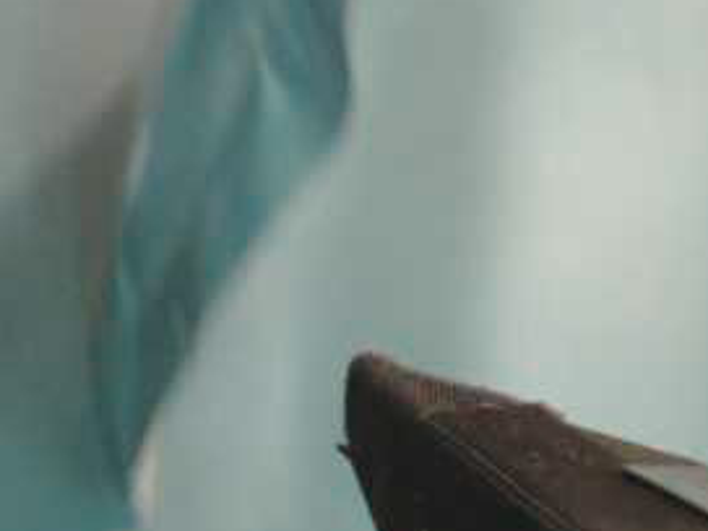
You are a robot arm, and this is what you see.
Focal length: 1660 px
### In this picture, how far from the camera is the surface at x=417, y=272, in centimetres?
27 cm

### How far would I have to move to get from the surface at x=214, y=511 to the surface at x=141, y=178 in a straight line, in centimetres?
6 cm

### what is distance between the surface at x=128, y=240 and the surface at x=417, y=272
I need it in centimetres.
5 cm

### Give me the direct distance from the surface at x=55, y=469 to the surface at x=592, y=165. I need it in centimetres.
11 cm

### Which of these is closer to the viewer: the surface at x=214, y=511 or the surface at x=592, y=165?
the surface at x=214, y=511

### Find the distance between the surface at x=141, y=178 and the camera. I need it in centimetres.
26 cm

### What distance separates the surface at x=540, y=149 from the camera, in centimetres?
29 cm

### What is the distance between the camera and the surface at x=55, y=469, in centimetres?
24 cm

